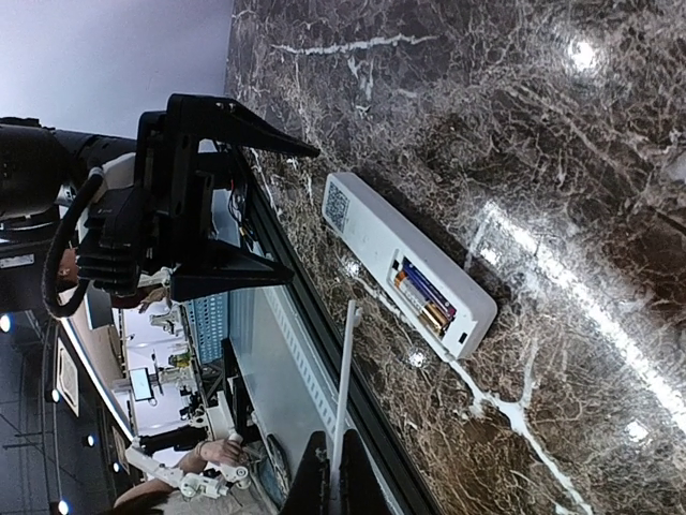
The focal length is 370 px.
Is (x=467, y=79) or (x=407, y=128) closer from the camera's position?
(x=467, y=79)

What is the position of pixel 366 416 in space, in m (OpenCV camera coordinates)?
(0.028, 0.135, 0.293)

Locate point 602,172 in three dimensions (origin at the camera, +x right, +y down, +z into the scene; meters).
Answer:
(0.097, -0.031, 0.105)

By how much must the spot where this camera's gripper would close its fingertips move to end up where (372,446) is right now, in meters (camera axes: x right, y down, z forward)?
(0.032, 0.105, 0.184)

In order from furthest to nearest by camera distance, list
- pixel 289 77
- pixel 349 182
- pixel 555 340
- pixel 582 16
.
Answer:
pixel 289 77, pixel 349 182, pixel 555 340, pixel 582 16

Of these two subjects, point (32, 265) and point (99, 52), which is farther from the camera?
point (32, 265)

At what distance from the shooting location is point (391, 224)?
0.654ft

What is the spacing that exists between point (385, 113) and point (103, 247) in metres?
0.176

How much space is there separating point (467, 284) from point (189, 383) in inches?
136.23

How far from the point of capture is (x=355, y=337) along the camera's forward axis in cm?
29.3

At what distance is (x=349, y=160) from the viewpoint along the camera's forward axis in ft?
0.859

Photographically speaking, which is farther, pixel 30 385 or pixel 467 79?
pixel 30 385

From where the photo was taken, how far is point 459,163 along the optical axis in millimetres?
170

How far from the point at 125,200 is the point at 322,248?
8.11 inches

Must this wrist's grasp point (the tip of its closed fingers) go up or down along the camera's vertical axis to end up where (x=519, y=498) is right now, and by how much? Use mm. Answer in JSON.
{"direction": "down", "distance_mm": 76}

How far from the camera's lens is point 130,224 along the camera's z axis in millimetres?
131

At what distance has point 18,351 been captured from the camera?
133.20 inches

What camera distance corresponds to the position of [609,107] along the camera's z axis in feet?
0.319

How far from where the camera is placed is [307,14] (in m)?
0.288

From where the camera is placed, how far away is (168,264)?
232mm

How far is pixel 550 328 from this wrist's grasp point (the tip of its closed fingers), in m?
0.102

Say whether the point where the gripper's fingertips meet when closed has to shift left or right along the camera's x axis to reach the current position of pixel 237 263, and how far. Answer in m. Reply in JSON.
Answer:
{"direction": "left", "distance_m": 0.066}

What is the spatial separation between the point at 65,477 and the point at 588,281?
17.747 feet

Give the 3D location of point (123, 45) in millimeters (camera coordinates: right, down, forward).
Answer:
(-383, -388, 518)

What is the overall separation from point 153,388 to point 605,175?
3.748 meters

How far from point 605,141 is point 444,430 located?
182 mm

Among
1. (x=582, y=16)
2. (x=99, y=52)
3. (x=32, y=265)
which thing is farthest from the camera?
(x=32, y=265)
